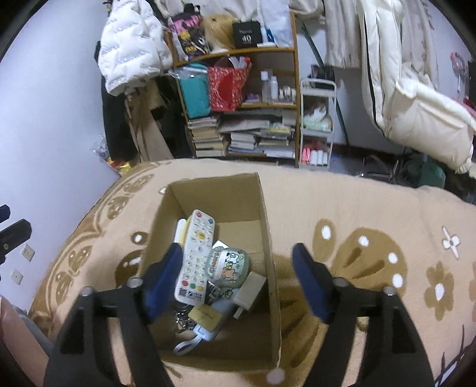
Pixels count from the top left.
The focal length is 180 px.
the cartoon pouch aperture needed: 2.1 inches
deeper object, the charger vs the white remote: the white remote
the beige patterned blanket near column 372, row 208 to the white remote near column 194, row 259 dist: 14.5 inches
